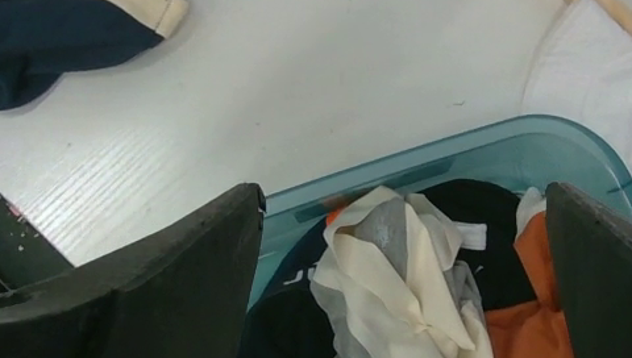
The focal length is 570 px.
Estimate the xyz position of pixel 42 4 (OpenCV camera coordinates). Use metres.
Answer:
(-0.201, -0.131, 0.451)

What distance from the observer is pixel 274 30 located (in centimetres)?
49.5

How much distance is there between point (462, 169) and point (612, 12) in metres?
0.206

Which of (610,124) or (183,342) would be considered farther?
(610,124)

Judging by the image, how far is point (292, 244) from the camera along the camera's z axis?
0.454m

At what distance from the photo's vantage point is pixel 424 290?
369mm

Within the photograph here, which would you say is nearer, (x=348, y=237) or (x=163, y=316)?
(x=163, y=316)

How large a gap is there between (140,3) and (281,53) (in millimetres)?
116

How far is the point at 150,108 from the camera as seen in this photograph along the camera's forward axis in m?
0.484

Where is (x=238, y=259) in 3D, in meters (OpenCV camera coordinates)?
(-0.016, 0.018, 0.133)

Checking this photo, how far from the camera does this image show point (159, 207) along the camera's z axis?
476 millimetres

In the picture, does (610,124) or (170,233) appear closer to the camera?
(170,233)

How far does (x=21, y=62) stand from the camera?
1.515 ft

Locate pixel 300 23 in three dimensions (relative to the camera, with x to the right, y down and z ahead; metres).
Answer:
(-0.012, -0.136, 0.496)

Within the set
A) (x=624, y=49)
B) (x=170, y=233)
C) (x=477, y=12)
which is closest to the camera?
(x=170, y=233)

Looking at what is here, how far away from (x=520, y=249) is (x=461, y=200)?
0.060 meters

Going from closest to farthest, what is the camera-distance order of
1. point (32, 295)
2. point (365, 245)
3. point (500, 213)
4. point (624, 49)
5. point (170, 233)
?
point (32, 295), point (170, 233), point (365, 245), point (500, 213), point (624, 49)

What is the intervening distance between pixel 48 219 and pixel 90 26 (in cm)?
15.0

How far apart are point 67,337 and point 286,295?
333 mm

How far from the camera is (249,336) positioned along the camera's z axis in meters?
0.390

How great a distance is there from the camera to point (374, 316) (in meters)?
0.356

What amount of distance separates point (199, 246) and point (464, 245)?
330 mm

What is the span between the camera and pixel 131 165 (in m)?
0.479
